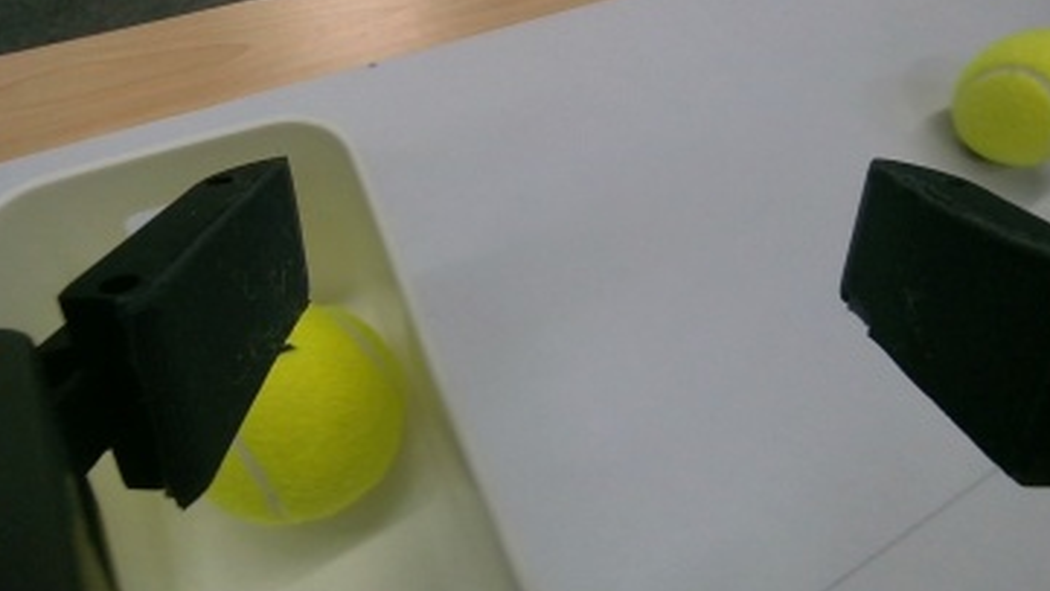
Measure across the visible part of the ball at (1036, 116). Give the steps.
Actual size ≈ 6.4 cm
Edge pixels: (1036, 30), (1036, 164)
Size in pixels = 164 - 30 = 134 px
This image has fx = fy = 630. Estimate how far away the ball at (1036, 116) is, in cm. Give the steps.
Distance = focal length × actual size / size in pixels = 630 × 6.4 / 134 = 30.1 cm
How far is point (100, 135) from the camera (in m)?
0.320
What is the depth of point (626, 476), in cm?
23.1
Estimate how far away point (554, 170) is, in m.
0.304
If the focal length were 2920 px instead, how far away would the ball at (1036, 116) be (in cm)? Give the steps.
Distance = focal length × actual size / size in pixels = 2920 × 6.4 / 134 = 139.5 cm
